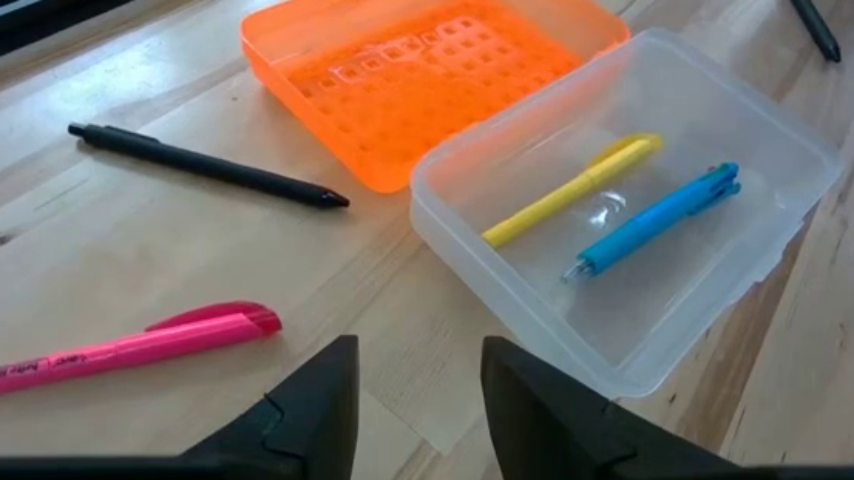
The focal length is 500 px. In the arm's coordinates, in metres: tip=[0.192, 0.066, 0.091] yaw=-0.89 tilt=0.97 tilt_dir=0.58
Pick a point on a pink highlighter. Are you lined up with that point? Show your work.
Pink highlighter: pixel (215, 326)
Going straight down, the gripper lands at: (373, 472)
Gap right in the image ≈ -0.066 m
Gap up in the image ≈ 0.051 m
Image right, in the arm's axes = (cos(yaw), sin(yaw)) = (cos(-0.89), sin(-0.89)) = (0.629, -0.777)
Image up, in the arm's axes = (-sin(yaw), cos(yaw)) = (0.777, 0.629)
Move = gap right × image right + gap up × image up = -0.066 × (0.629, -0.777) + 0.051 × (0.777, 0.629) = (-0.002, 0.083) m
Target = tip + move = (0.192, 0.066) + (-0.002, 0.083) = (0.190, 0.149) m
Length of the move = √((-0.002)² + 0.083²) = 0.083 m
Lined up (within 0.02 m)? 0.083 ≥ 0.02, so no
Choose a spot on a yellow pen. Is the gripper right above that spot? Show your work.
Yellow pen: pixel (630, 150)
Going straight down, the gripper lands at: (373, 472)
Gap right in the image ≈ 0.142 m
Gap up in the image ≈ 0.176 m
Image right, in the arm's axes = (cos(yaw), sin(yaw)) = (cos(-0.89), sin(-0.89)) = (0.629, -0.777)
Image up, in the arm's axes = (-sin(yaw), cos(yaw)) = (0.777, 0.629)
Move = gap right × image right + gap up × image up = 0.142 × (0.629, -0.777) + 0.176 × (0.777, 0.629) = (0.226, 0.000) m
Target = tip + move = (0.192, 0.066) + (0.226, 0.000) = (0.418, 0.066) m
Length of the move = √(0.226² + 0.000²) = 0.226 m
Lined up (within 0.02 m)? 0.226 ≥ 0.02, so no
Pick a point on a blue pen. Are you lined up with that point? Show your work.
Blue pen: pixel (709, 189)
Going straight down, the gripper lands at: (373, 472)
Gap right in the image ≈ 0.181 m
Gap up in the image ≈ 0.150 m
Image right, in the arm's axes = (cos(yaw), sin(yaw)) = (cos(-0.89), sin(-0.89)) = (0.629, -0.777)
Image up, in the arm's axes = (-sin(yaw), cos(yaw)) = (0.777, 0.629)
Move = gap right × image right + gap up × image up = 0.181 × (0.629, -0.777) + 0.150 × (0.777, 0.629) = (0.230, -0.046) m
Target = tip + move = (0.192, 0.066) + (0.230, -0.046) = (0.422, 0.020) m
Length of the move = √(0.230² + (-0.046)²) = 0.235 m
Lined up (within 0.02 m)? 0.235 ≥ 0.02, so no
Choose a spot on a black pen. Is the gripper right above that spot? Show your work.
Black pen: pixel (108, 138)
Going straight down, the gripper lands at: (373, 472)
Gap right in the image ≈ -0.137 m
Gap up in the image ≈ 0.151 m
Image right, in the arm's axes = (cos(yaw), sin(yaw)) = (cos(-0.89), sin(-0.89)) = (0.629, -0.777)
Image up, in the arm's axes = (-sin(yaw), cos(yaw)) = (0.777, 0.629)
Move = gap right × image right + gap up × image up = -0.137 × (0.629, -0.777) + 0.151 × (0.777, 0.629) = (0.031, 0.201) m
Target = tip + move = (0.192, 0.066) + (0.031, 0.201) = (0.223, 0.267) m
Length of the move = √(0.031² + 0.201²) = 0.203 m
Lined up (within 0.02 m)? 0.203 ≥ 0.02, so no
